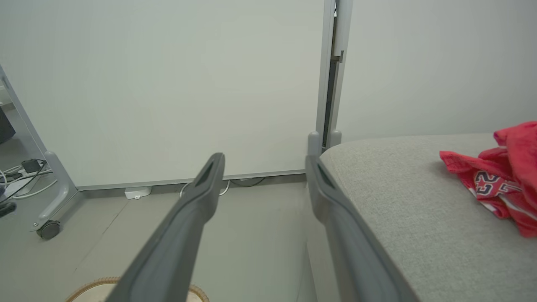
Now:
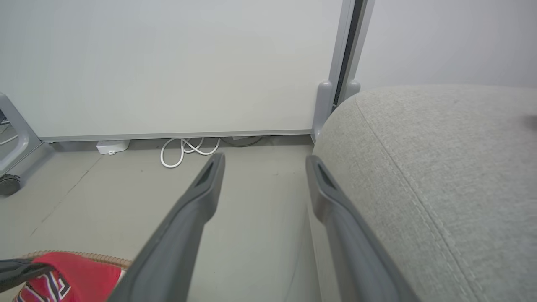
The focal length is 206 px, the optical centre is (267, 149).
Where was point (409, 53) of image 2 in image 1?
[376, 106]
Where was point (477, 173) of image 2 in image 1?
[389, 201]
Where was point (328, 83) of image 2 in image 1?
[315, 132]
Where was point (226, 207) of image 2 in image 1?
[238, 240]
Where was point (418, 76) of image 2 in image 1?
[387, 122]
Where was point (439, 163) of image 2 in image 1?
[370, 196]
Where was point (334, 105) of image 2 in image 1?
[323, 147]
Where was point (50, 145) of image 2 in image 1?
[81, 193]
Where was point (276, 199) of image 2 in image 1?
[280, 231]
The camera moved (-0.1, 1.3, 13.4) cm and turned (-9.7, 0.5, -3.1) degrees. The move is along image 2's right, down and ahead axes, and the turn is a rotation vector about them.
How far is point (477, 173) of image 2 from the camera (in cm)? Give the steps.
Match in image 1: (389, 201)
Lens distortion: too large to triangulate
Estimated depth: about 14.9 cm
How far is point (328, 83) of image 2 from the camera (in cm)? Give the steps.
Match in image 1: (315, 132)
Lens distortion: small
Corrected for the turn = (315, 132) rotated by (9.7, -0.5, 3.1) degrees = (316, 99)
Disparity in y = 99 - 83 = 16 px
Pixels from centre = 99 - 149 = -50 px
Depth = (focal length * move down - pixels from centre * move ahead) / disparity = (206 * 1.3 - (-50) * 13.4) / 16 = (267.8 - (-670)) / 16 = 937.8 / 16 = 58.6 cm
